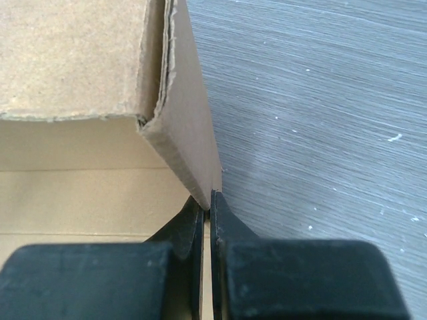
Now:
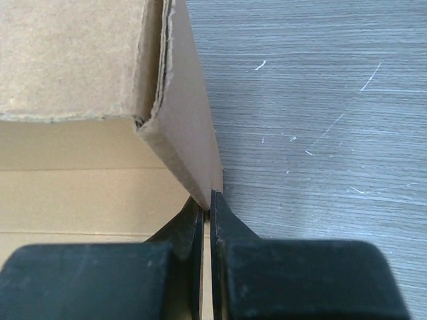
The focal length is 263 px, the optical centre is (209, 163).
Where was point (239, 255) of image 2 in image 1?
on the gripper
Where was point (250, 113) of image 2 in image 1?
[369, 181]
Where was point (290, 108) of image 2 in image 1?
[412, 187]
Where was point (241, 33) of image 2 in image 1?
[376, 101]
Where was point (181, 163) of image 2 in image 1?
moved
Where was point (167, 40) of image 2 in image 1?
moved
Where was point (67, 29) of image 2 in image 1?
moved
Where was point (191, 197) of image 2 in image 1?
on the gripper
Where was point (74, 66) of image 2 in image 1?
moved
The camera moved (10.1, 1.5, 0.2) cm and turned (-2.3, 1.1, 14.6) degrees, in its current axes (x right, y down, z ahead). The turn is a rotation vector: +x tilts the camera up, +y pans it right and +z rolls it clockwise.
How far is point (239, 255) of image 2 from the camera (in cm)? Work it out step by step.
In image 1: it moves with the camera, so can't triangulate
Depth ≈ 3.4 cm
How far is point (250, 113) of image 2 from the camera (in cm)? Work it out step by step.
In image 1: (369, 181)
Lens distortion: small
Corrected for the turn = (369, 181) rotated by (2.3, -1.1, -14.6) degrees = (360, 131)
Shift in x = 360 − 250 = 110 px
Pixels from centre = 360 − 209 = 151 px
Depth = (focal length × move right − pixels from centre × move ahead) ÷ shift = (263 × 10.1 − 151 × 0.2) ÷ 110 = (2656.3 − 30.2) ÷ 110 = 2626.1 ÷ 110 = 23.9 cm
